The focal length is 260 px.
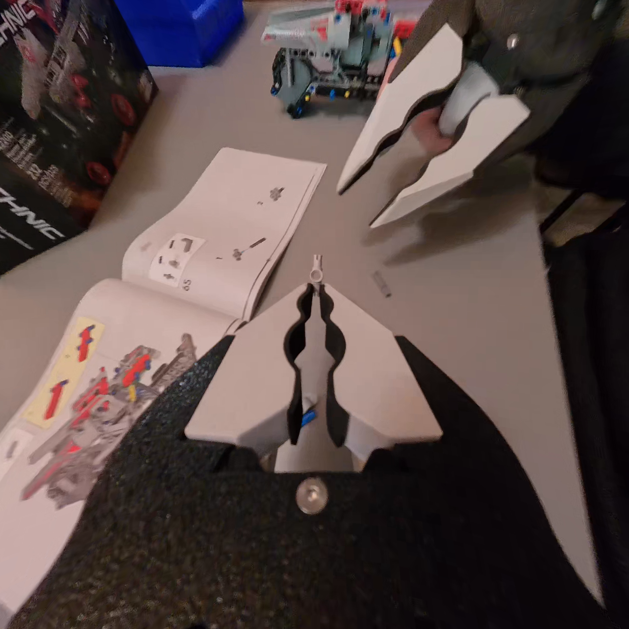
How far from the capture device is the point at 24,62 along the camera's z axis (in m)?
0.209

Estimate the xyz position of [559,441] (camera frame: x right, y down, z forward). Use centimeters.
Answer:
(15.2, 7.8, 16.3)

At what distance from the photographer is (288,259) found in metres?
0.235

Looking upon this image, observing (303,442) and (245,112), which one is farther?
(245,112)

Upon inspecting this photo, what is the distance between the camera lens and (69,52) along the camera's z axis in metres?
0.243

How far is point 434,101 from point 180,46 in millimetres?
418

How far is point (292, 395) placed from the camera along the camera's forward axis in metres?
0.074

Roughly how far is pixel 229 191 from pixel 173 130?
0.469ft

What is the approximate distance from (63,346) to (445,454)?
26.1 cm

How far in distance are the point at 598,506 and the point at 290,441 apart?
0.656 ft

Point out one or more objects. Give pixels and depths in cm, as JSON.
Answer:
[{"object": "blue bin", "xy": [180, 30], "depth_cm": 35.5}, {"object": "open instruction booklet", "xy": [221, 231], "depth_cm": 24.7}]

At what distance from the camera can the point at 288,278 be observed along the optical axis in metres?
0.226

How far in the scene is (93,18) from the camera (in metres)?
0.268

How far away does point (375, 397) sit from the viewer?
0.074 meters

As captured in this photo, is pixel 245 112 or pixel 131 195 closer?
pixel 131 195

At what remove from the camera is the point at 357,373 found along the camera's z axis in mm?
81

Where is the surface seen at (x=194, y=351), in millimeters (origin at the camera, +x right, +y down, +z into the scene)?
(-85, 26, 186)

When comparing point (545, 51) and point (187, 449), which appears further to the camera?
point (545, 51)
